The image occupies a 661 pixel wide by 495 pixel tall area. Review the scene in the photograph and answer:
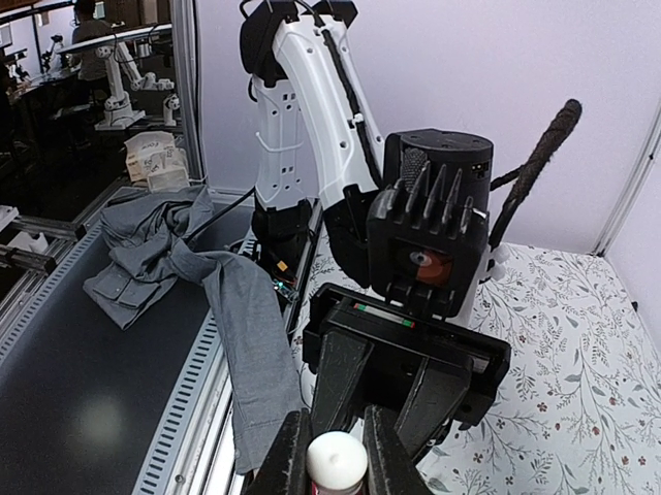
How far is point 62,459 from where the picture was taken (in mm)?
305

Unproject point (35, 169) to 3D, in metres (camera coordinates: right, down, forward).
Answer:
(-2.630, -0.673, 2.304)

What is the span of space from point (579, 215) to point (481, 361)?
785 mm

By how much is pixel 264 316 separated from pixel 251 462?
0.196m

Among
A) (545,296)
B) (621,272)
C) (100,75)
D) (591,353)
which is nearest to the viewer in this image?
(591,353)

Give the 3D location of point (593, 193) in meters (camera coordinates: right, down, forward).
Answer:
(0.615, -0.122, 0.664)

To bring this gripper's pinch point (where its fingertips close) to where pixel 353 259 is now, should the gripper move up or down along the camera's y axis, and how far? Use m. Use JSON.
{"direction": "up", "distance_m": 0.041}

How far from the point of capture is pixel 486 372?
0.146m

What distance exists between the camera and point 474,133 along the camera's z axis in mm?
642

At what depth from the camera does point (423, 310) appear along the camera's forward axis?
12.0 centimetres

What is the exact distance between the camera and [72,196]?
2103 millimetres

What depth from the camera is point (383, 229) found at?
4.00 inches

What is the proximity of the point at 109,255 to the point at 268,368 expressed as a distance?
380 mm

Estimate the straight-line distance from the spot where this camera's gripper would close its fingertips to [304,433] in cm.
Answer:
1.8

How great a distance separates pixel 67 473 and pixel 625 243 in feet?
3.755

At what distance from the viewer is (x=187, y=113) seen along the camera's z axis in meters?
0.670

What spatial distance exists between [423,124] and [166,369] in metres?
0.622

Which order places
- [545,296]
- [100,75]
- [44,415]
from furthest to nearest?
[100,75] → [545,296] → [44,415]

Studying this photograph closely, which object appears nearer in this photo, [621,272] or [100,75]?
[621,272]

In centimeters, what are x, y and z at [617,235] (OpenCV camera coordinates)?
(71.7, -2.4, 68.4)

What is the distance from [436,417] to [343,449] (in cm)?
6.5

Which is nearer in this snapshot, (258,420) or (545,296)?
(258,420)

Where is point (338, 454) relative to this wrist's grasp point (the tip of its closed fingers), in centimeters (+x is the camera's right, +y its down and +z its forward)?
(0.0, -0.6, -2.4)

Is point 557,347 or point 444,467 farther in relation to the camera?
point 557,347

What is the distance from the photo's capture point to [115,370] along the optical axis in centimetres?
42.2

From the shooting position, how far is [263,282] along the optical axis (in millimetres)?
498

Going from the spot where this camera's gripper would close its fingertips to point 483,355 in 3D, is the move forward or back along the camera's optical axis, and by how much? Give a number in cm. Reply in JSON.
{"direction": "forward", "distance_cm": 5.2}
